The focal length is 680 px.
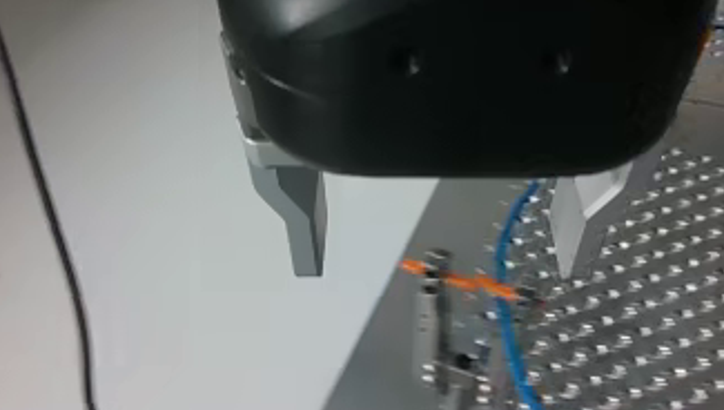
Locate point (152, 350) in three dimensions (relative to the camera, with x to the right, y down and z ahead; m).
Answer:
(-0.113, 0.079, 0.371)

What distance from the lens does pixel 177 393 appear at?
0.350 m

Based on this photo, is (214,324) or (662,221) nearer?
(214,324)

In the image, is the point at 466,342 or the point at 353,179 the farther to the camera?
the point at 353,179

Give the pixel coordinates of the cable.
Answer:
[515, 350]

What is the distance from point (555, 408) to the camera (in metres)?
0.329

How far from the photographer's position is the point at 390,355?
356 mm

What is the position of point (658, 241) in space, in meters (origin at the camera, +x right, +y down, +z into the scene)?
(0.181, 0.022, 0.406)

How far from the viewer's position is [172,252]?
42.3cm

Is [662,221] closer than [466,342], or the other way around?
[466,342]

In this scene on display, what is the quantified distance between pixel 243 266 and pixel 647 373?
0.234 m

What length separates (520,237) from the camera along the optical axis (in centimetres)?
41.3

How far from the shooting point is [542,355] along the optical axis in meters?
0.352

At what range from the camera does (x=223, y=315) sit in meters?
0.385

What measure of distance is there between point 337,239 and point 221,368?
0.109 m

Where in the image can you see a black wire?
[63,261]

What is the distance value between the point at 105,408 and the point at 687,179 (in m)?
0.379

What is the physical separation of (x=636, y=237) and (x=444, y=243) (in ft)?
0.387

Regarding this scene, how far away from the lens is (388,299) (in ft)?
1.256
